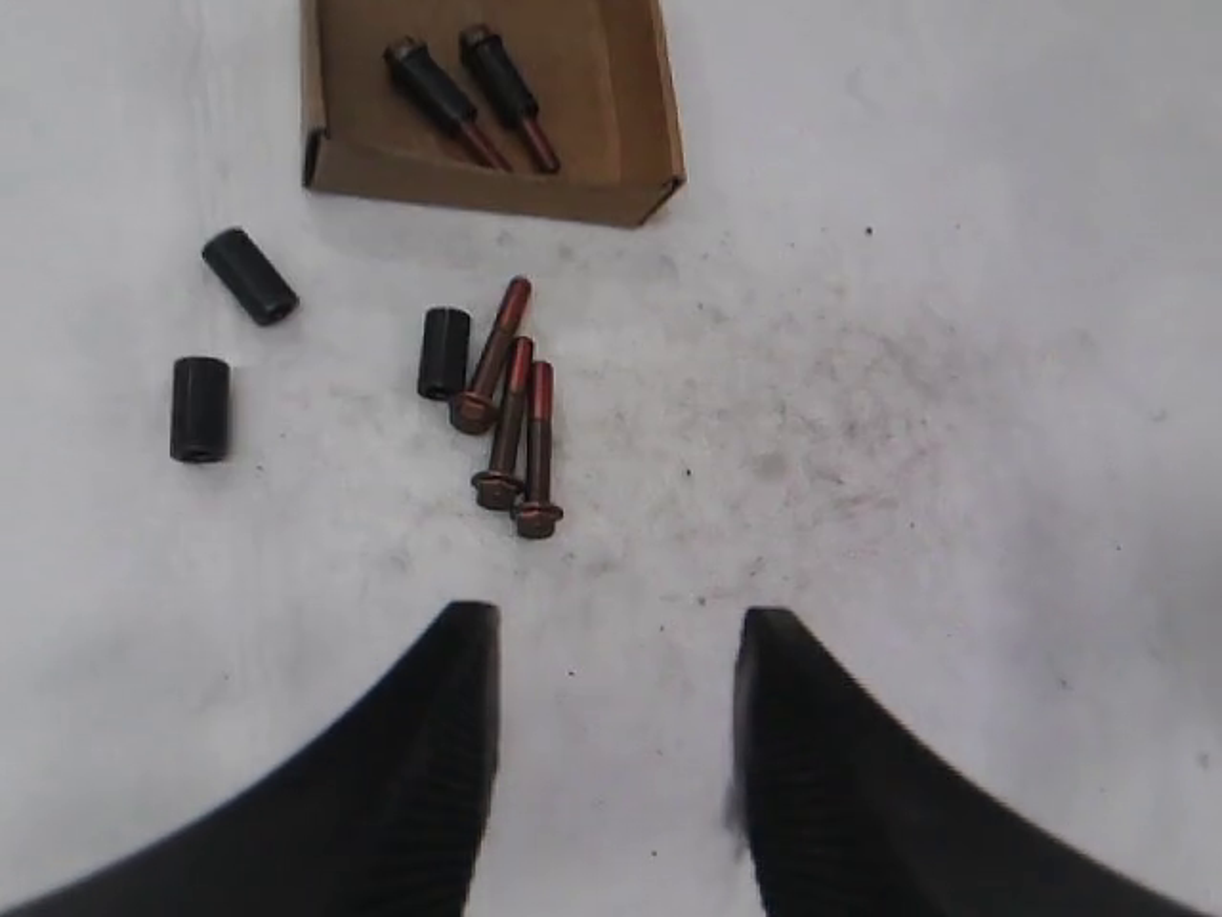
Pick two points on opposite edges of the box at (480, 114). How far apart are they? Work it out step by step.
Actual size ≈ 15.6 cm
Opposite edges: (302, 114), (676, 114)
Size in the image = 676 - 302 = 374 px
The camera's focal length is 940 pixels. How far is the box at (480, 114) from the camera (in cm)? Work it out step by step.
Distance from the camera = focal length * actual size / size in the image = 940 * 15.6 / 374 = 39.2 cm
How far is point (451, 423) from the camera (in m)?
0.358
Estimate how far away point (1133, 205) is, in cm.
58.3
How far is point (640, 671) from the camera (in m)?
0.360
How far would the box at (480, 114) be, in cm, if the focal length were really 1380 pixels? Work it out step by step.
Distance from the camera = focal length * actual size / size in the image = 1380 * 15.6 / 374 = 57.6 cm
